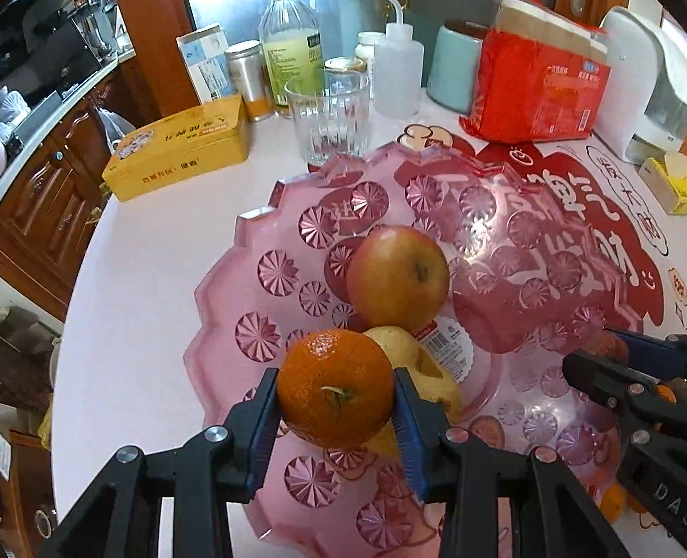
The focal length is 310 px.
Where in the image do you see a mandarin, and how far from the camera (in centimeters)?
[334,393], 8.9 centimeters

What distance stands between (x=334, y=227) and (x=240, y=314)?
3.49 inches

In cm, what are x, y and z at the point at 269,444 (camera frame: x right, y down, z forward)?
(-2.2, 5.0, 8.2)

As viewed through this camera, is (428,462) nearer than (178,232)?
Yes

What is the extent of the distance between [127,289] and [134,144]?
0.20 m

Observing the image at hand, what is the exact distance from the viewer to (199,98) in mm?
346

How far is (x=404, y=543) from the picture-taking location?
9.9 cm

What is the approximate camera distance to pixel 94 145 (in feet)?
3.19

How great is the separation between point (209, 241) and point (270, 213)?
0.11 meters

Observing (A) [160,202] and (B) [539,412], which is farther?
(A) [160,202]

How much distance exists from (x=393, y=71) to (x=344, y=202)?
22.8 centimetres

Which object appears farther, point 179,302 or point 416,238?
point 179,302

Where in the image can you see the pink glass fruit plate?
[254,222]

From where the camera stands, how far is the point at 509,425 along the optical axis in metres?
0.17

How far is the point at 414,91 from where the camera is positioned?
33.5cm

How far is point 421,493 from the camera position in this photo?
2.41 inches

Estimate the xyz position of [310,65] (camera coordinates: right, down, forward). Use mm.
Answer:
(-36, -253, 298)

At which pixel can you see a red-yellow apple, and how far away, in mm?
(398, 278), 161 mm

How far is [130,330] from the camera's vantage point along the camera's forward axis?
0.708ft

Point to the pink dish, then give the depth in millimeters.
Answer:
[254,272], 176 millimeters

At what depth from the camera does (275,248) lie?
0.19m
